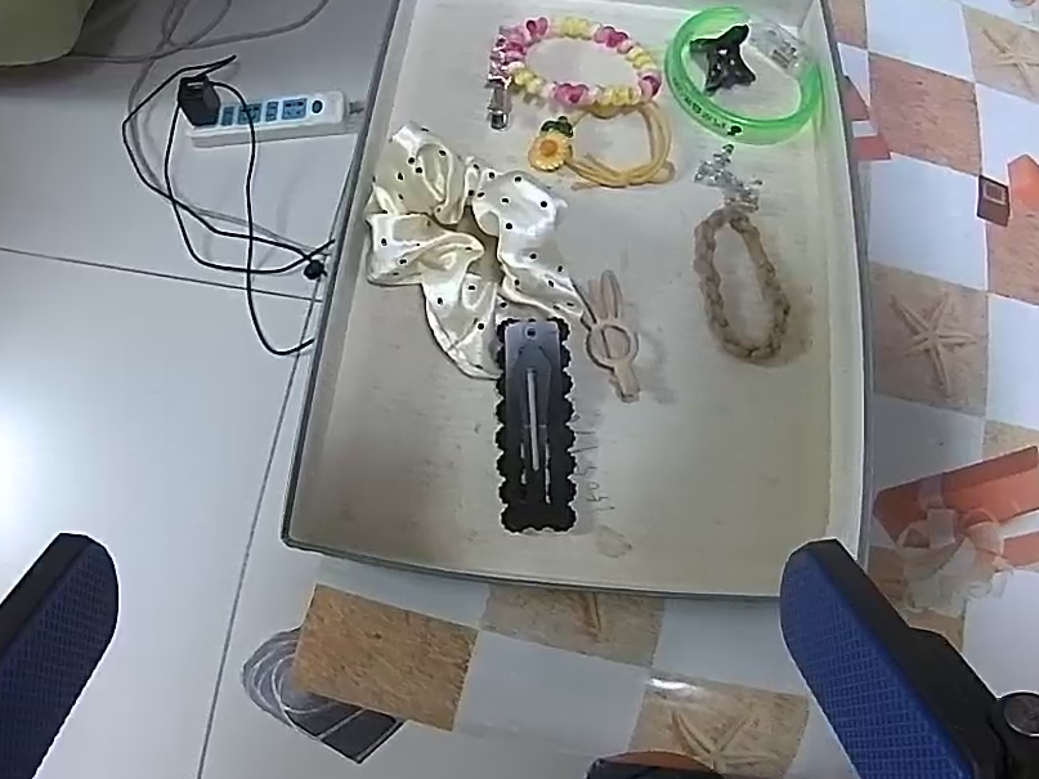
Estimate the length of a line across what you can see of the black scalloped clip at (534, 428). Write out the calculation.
Real size ≈ 8.0 cm
Opposite edges: (530, 318), (539, 528)
Apparent size = √((539 - 530)² + (528 - 318)²) = 210 px
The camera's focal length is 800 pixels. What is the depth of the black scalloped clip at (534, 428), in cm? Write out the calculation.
Depth = focal length × real size / apparent size = 800 × 8.0 / 210 = 30.5 cm
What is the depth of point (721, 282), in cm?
32.0
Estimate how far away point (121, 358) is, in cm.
95.9
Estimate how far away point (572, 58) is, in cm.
36.9
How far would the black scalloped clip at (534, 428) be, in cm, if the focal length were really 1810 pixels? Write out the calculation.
Depth = focal length × real size / apparent size = 1810 × 8.0 / 210 = 69.0 cm
